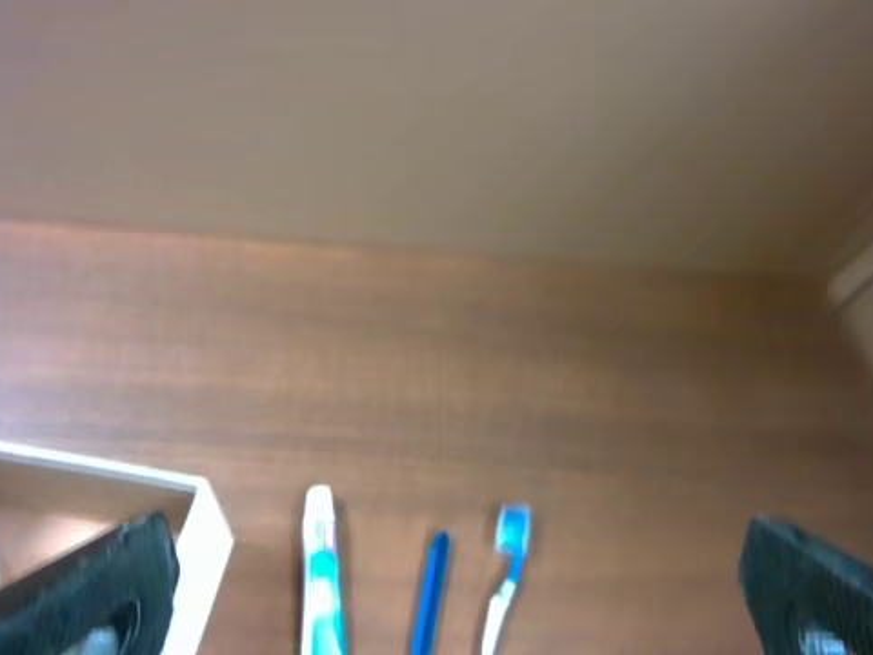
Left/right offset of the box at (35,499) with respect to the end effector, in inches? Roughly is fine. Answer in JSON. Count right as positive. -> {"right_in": -12}
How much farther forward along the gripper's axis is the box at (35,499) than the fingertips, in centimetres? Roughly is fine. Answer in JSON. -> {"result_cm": 23}
